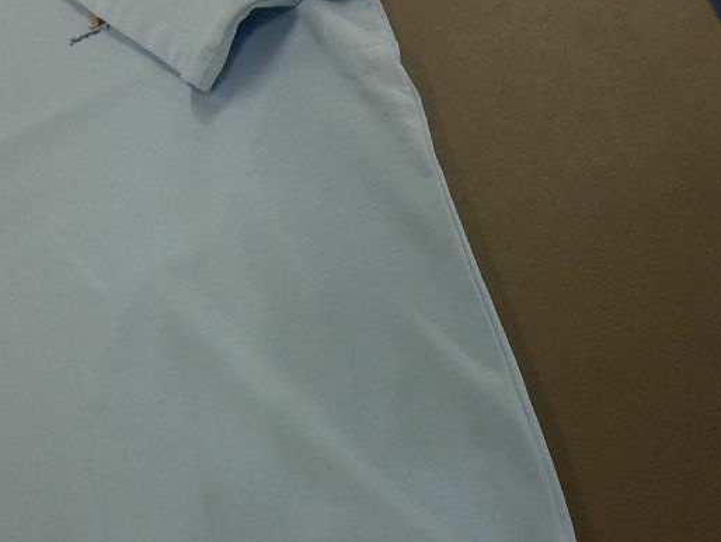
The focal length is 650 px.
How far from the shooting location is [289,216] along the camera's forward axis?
0.996 ft

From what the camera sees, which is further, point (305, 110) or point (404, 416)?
point (305, 110)

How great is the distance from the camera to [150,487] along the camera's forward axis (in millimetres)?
282

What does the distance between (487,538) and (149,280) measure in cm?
19.4

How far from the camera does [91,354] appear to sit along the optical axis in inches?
12.37

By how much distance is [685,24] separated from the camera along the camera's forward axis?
27.1 cm

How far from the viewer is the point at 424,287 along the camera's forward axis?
0.887 ft

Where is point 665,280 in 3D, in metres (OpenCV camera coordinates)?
(0.114, 0.003, 0.242)

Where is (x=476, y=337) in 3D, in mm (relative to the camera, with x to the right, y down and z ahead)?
(46, 26, 256)

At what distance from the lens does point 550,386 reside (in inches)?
9.56

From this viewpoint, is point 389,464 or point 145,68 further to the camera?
point 145,68

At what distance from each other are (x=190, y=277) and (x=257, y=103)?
9.5cm

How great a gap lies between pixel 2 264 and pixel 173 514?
0.175m

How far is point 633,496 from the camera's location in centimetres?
22.3

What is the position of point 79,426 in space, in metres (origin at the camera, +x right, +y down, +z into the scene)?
(-0.132, 0.073, 0.304)

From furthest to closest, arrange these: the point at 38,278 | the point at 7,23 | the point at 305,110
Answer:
1. the point at 7,23
2. the point at 38,278
3. the point at 305,110

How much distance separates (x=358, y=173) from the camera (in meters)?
0.299

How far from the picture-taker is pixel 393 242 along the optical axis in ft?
0.924

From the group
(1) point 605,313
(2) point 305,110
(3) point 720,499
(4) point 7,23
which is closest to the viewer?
(3) point 720,499

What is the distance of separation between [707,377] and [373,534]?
0.439 ft

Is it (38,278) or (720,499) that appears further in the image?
(38,278)

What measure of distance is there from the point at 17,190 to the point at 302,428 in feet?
0.739

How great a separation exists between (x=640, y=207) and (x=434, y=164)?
86mm
